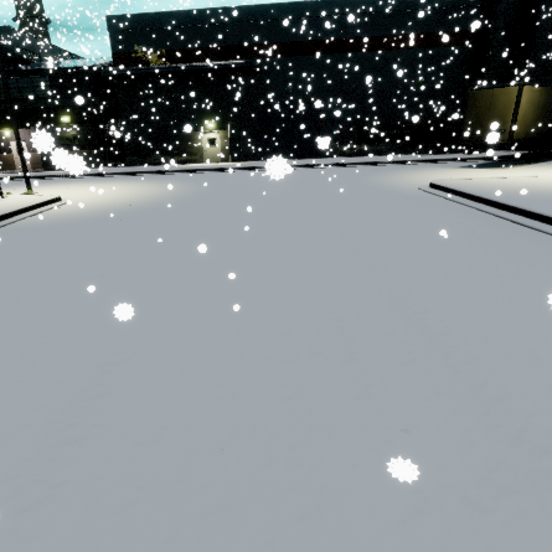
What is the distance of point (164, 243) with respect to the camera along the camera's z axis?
9438mm

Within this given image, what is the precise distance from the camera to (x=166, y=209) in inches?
557

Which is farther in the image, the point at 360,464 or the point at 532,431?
the point at 532,431

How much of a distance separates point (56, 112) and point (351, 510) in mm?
38009

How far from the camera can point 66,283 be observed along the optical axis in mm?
6810

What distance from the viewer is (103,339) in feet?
15.8

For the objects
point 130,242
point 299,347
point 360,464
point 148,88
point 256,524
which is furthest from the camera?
point 148,88

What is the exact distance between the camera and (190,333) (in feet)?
16.5

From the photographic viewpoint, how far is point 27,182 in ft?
59.4

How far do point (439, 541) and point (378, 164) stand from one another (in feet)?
92.6

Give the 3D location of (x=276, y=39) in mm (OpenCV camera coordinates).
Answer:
(-249, -18003, 31776)

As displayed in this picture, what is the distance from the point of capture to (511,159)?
28.7 meters

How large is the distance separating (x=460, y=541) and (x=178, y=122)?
35.2 metres

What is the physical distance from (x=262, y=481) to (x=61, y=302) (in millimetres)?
4756

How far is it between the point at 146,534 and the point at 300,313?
3.63 metres

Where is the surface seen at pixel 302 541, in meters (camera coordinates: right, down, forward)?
(0.15, 1.66, 2.41)

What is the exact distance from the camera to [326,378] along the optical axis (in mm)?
4114

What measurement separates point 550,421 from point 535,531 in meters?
1.28

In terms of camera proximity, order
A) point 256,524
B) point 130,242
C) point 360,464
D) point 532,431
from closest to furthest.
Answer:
point 256,524, point 360,464, point 532,431, point 130,242

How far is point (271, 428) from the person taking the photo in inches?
133

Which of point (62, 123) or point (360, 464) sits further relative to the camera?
point (62, 123)

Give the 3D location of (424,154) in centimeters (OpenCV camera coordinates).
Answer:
(1189, -982, 3501)
